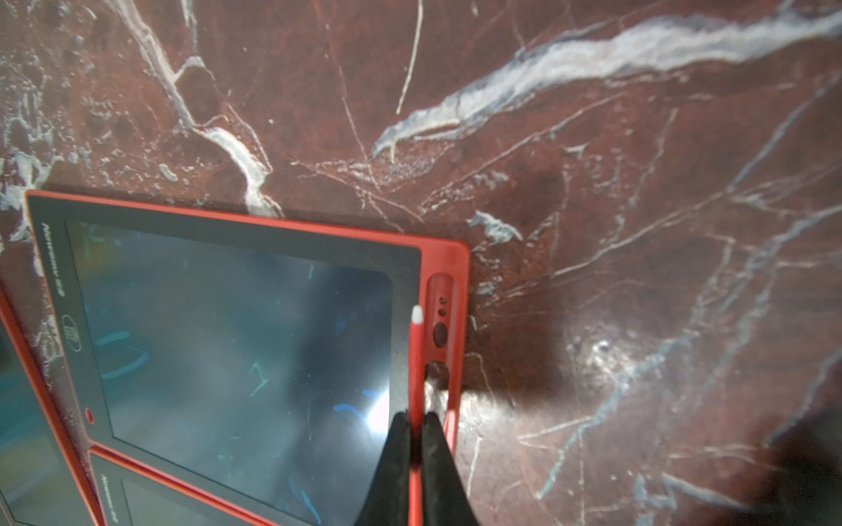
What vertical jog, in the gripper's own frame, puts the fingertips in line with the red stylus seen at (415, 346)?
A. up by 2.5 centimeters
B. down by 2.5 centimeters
A
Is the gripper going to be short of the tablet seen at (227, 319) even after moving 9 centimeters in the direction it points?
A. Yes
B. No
B
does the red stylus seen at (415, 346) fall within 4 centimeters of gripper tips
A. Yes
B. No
A
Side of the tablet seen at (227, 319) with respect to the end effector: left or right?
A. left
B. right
A
